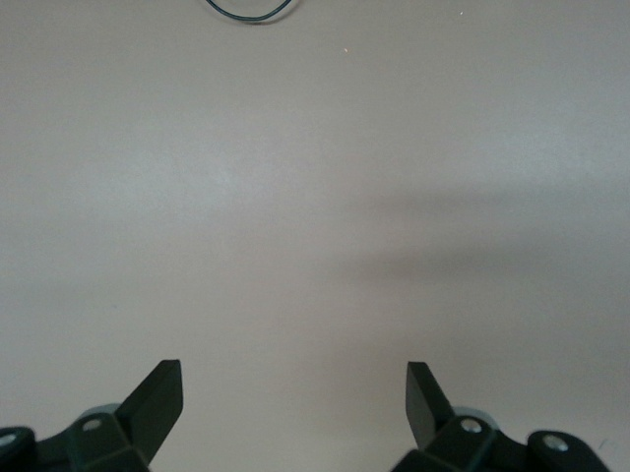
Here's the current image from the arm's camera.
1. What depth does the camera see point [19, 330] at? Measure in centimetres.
61.2 cm
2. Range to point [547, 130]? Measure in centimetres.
53.3 cm
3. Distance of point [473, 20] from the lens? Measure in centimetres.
52.6 cm
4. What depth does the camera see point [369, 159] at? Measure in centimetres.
55.1 cm
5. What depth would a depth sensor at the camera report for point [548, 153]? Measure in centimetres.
53.6 cm
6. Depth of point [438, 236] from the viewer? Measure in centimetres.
55.8 cm
